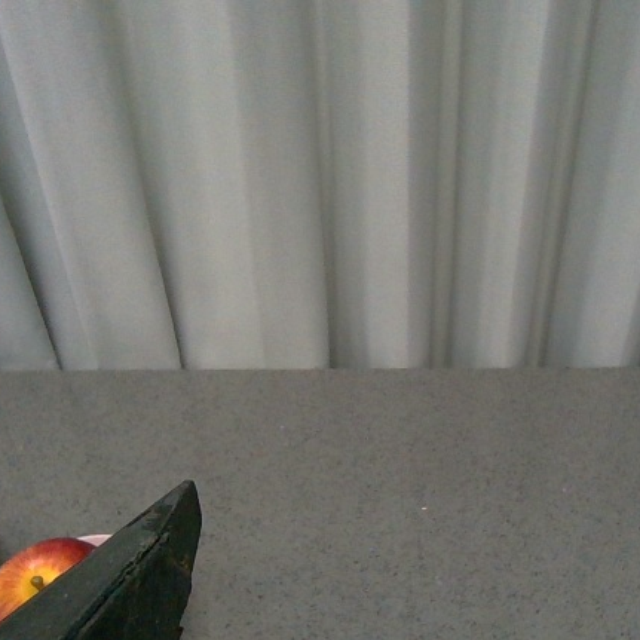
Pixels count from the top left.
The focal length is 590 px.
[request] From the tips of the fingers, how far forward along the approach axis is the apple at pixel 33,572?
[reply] 15.6 cm
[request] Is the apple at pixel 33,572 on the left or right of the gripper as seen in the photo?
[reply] Left
